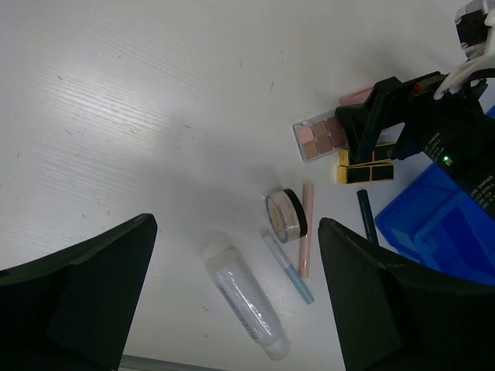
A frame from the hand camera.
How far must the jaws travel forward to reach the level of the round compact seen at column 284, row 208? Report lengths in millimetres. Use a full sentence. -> In the pointing direction, the distance still to close between the jaws and the round compact seen at column 284, row 208 is 120 mm.
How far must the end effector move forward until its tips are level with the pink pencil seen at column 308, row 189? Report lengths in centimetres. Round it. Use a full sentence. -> In the pointing direction, the distance still to close between the jaws and the pink pencil seen at column 308, row 189 is 17 cm.
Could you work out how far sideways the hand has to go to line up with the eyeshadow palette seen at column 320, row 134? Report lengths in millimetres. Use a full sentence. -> In the left-right direction, the eyeshadow palette seen at column 320, row 134 is displaced from the claw by 98 mm right.
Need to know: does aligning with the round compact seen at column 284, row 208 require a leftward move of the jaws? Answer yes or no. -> No
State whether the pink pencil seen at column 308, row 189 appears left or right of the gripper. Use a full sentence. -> With the gripper as reference, the pink pencil seen at column 308, row 189 sits to the right.
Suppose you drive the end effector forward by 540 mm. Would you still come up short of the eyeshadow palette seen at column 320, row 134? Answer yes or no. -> No
